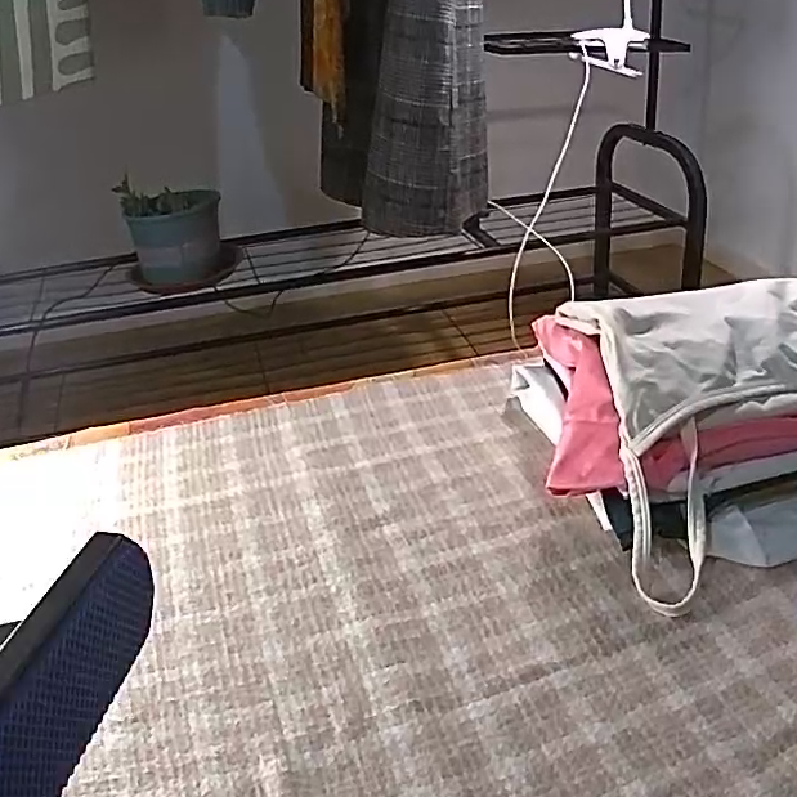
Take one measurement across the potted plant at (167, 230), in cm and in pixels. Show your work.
Real size ≈ 14.9 cm
Endpoints: (165, 187), (171, 288)
Apparent size = √((171 − 165)² + (288 − 187)²) = 101 px
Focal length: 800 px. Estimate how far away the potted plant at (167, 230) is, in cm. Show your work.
Depth = focal length × real size / apparent size = 800 × 14.9 / 101 = 118.0 cm
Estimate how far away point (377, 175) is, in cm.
101.8
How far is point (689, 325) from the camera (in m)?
0.564
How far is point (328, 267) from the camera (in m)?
1.219
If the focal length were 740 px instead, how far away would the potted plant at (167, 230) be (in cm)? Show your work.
Depth = focal length × real size / apparent size = 740 × 14.9 / 101 = 109.2 cm
